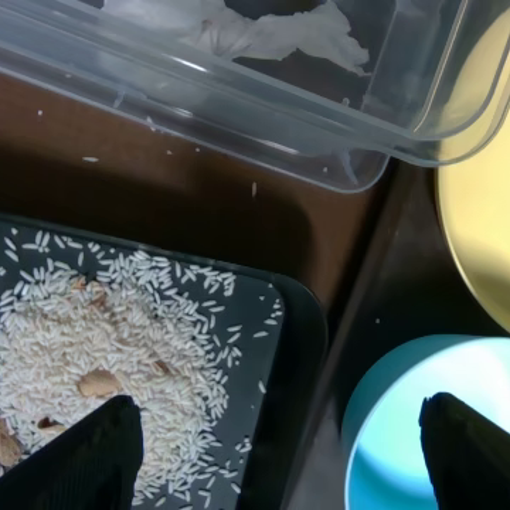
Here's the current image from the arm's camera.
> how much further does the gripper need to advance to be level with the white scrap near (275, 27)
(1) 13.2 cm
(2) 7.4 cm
1
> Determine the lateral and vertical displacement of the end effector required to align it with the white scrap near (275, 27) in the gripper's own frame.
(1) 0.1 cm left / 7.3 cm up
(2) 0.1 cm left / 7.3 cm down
1
